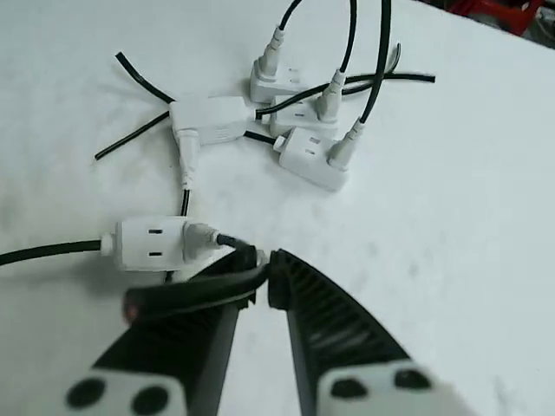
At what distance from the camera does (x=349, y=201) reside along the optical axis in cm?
27.2

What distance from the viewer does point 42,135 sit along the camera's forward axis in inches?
10.14

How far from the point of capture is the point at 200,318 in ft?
0.329

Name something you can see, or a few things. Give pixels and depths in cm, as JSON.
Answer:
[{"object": "white moulded plug", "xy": [199, 236], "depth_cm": 19.2}]

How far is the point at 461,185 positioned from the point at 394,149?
5.6 centimetres

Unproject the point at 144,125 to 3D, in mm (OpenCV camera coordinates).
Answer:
(-88, -53, 272)

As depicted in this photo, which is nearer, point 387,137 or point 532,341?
point 532,341

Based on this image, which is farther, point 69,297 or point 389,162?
point 389,162

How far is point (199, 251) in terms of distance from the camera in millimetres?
195

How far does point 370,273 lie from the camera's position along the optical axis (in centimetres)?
24.9

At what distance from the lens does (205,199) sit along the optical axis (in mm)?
255

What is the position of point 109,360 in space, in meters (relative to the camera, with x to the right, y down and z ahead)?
(-0.034, 0.033, 0.082)

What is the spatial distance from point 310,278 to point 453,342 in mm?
165

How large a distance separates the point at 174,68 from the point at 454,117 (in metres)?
0.230

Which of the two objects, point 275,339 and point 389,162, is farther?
point 389,162

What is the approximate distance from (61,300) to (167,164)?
0.103 meters

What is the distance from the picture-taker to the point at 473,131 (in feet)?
1.060

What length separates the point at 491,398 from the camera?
0.224 metres
